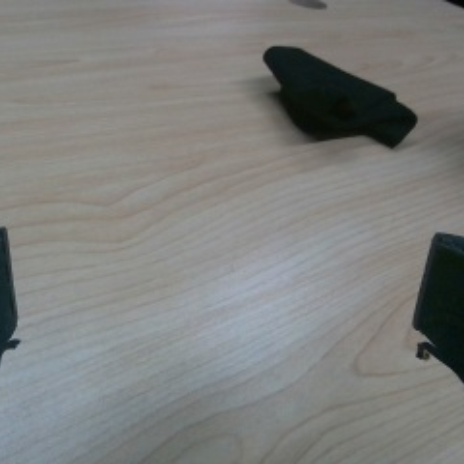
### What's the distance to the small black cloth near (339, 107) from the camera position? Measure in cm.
24.8

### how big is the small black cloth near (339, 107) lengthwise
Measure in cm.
9.2

